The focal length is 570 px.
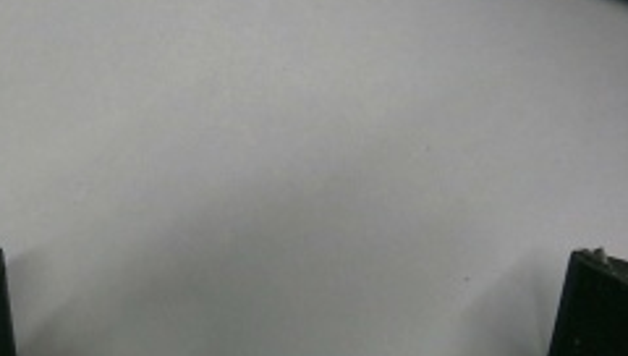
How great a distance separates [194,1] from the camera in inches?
6.31

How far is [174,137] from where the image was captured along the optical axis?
13.7 cm

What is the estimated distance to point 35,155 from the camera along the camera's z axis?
129 mm

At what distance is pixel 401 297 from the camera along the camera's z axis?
4.83 inches

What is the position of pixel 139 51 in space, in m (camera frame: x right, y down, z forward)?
(-0.046, -0.034, 0.149)

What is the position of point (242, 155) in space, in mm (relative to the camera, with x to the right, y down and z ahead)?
(-17, -5, 136)

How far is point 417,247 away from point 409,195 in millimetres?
13

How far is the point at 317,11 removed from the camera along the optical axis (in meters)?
0.16

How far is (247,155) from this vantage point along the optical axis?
5.35 inches

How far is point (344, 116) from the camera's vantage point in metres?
0.14

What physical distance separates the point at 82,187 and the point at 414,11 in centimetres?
10.2

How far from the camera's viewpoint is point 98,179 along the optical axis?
0.13 meters

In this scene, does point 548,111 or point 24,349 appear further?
point 548,111

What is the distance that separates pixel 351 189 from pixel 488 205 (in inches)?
1.23

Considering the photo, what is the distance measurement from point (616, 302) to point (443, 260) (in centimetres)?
4.6

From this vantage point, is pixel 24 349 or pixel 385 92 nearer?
pixel 24 349

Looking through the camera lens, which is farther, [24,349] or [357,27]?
[357,27]

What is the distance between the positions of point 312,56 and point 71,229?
0.250 feet

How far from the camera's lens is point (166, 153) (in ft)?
0.44

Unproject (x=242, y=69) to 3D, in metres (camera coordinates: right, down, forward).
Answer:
(-0.019, -0.028, 0.150)

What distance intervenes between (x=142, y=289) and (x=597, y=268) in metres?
0.08
